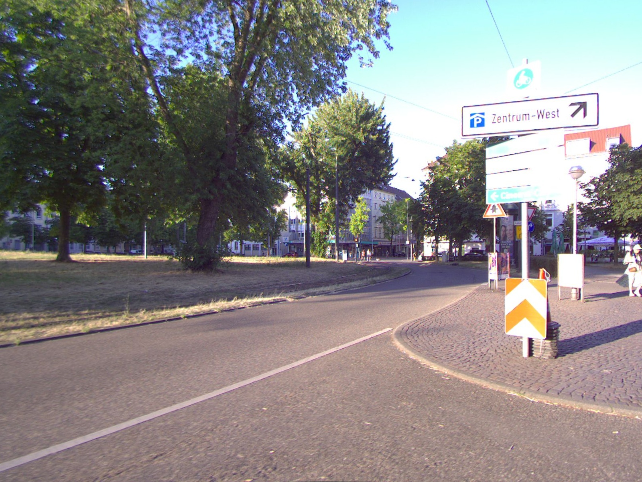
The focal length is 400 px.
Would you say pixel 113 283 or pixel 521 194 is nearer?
pixel 521 194

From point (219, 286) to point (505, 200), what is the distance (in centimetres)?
1175

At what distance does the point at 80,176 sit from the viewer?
64.6 feet

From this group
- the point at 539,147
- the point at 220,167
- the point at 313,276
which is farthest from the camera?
the point at 313,276

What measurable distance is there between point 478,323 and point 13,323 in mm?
9137

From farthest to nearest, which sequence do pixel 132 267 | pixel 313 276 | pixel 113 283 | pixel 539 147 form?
pixel 313 276, pixel 132 267, pixel 113 283, pixel 539 147

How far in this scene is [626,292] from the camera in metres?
12.2

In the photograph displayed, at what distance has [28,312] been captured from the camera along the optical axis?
9.09 metres

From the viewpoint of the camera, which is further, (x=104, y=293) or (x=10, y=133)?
(x=10, y=133)

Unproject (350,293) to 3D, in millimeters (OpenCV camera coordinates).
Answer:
(989, 1651, 12920)

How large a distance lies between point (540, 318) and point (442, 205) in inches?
1970

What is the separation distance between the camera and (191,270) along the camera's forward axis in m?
18.0

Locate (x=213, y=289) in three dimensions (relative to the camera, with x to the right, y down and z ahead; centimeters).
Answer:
(-385, 167, 1424)

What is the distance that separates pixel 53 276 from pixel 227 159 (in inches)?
322

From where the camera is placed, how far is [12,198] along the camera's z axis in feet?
58.4

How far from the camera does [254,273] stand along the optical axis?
1913 cm

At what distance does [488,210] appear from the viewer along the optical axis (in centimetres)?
1383

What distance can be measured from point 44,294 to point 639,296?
673 inches

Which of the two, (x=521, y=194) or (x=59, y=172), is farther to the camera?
(x=59, y=172)

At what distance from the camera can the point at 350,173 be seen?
1832 inches

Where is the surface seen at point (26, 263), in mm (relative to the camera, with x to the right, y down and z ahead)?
(-13097, 973, 18001)

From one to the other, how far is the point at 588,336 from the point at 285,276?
1422 cm

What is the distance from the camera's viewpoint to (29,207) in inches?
798
